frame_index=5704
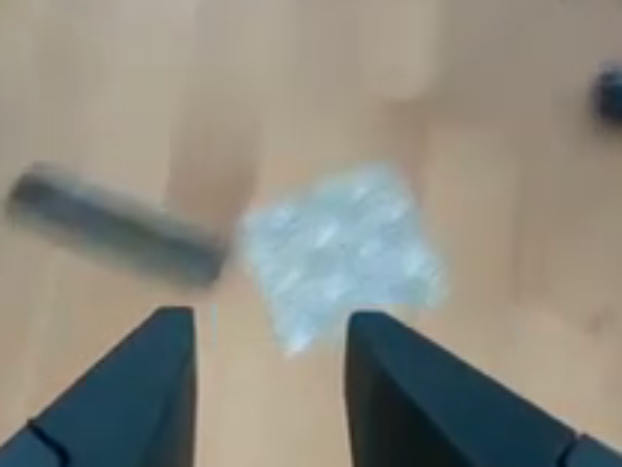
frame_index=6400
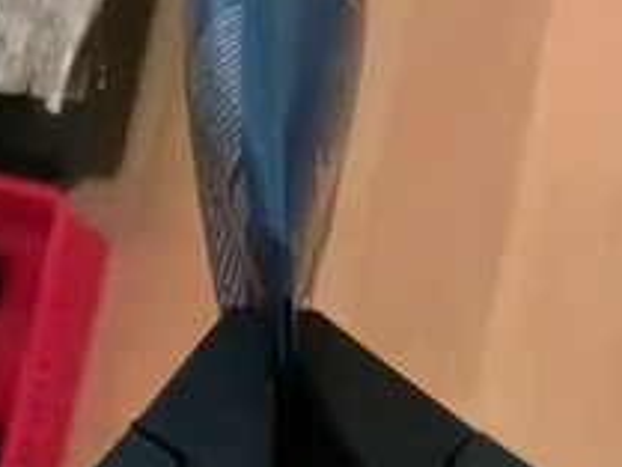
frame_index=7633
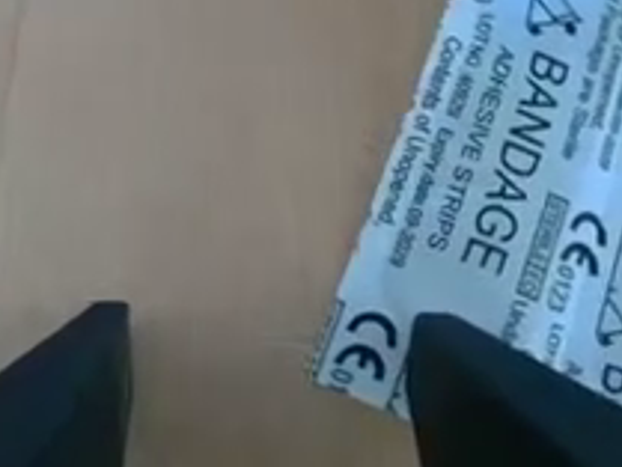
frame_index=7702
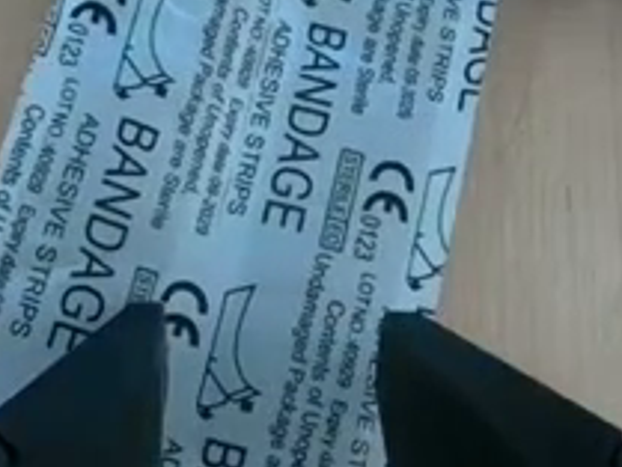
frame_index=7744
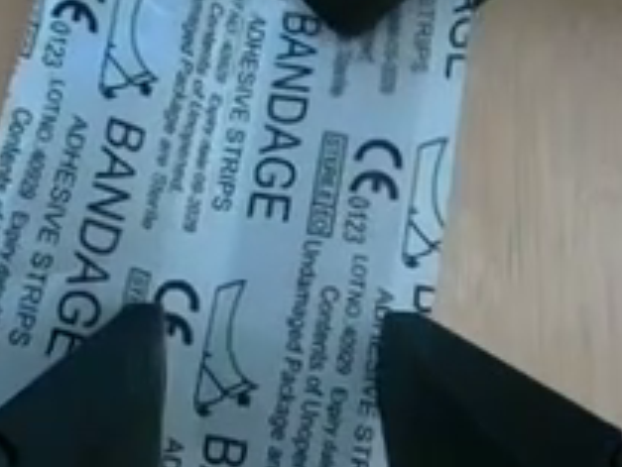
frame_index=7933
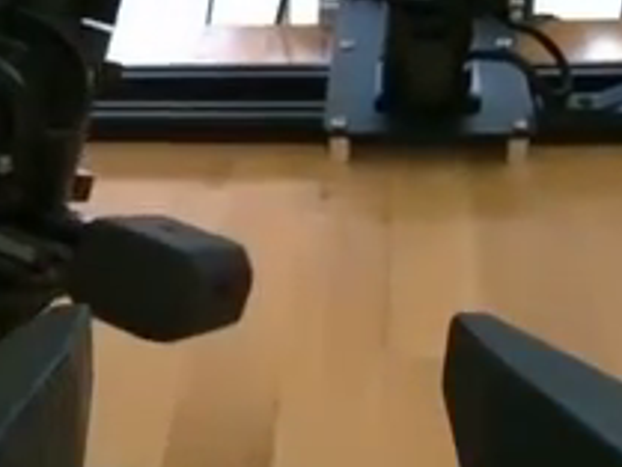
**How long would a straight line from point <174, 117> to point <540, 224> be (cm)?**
Around 23.8 centimetres.

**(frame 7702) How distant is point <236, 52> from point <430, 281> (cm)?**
Around 3.1 centimetres.

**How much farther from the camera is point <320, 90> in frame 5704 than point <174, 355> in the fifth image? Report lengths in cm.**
46.4 centimetres.

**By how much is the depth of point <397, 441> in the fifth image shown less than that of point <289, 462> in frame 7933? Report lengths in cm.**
32.1 centimetres.

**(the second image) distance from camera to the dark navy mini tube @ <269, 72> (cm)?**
Around 11.4 centimetres.

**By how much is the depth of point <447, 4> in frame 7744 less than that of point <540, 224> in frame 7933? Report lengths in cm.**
44.2 centimetres.

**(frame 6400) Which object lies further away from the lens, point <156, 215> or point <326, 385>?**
Point <156, 215>.

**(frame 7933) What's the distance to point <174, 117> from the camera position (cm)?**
Around 62.8 centimetres.

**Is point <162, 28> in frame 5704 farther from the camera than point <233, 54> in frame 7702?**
Yes.

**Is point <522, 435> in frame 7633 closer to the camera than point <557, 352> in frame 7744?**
Yes.

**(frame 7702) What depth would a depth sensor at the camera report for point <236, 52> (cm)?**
Around 9.7 centimetres.

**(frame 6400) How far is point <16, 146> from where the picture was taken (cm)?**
Around 40.0 centimetres.

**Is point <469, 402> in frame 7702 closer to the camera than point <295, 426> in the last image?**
Yes.

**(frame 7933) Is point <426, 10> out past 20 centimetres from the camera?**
Yes.

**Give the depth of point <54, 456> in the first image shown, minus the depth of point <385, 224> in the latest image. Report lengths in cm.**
-48.7 centimetres.

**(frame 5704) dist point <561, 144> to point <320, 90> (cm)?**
Around 13.5 centimetres.

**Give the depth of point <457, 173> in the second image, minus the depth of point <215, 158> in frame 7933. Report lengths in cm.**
-26.9 centimetres.

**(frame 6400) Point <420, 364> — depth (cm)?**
Around 34.1 centimetres.

